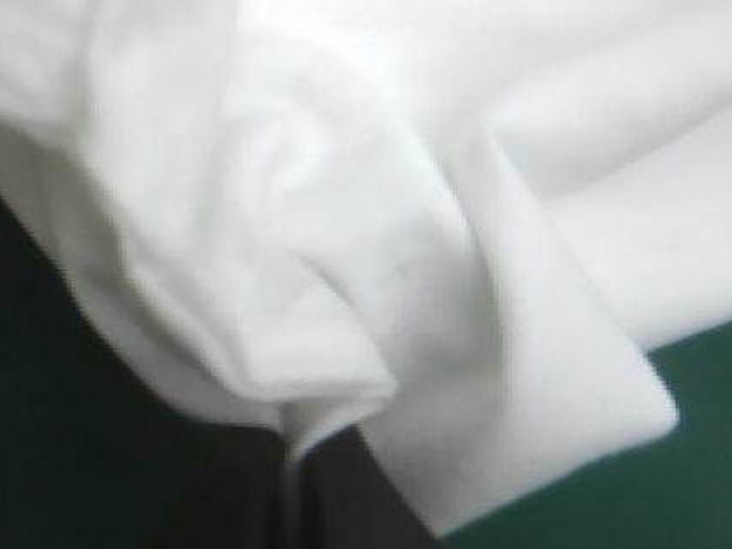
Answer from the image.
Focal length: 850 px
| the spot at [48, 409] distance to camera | 5.2 inches |
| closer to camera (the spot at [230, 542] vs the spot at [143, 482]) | the spot at [230, 542] |
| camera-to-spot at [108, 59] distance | 4.4 inches |
